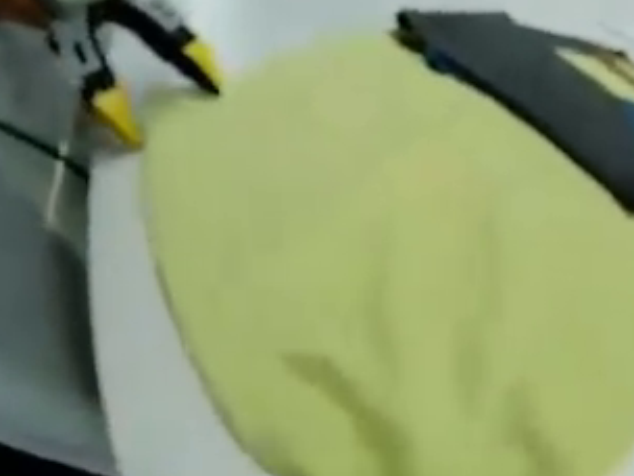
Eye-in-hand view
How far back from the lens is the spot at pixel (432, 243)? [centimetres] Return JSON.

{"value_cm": 17.9}

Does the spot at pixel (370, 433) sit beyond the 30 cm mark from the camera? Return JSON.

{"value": false}

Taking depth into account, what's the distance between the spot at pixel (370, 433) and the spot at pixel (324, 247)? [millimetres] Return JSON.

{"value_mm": 83}

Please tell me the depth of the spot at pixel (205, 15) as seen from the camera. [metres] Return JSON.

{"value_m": 0.532}

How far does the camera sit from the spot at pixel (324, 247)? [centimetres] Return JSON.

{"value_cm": 18.4}

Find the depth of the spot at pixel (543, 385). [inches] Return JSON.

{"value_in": 4.9}

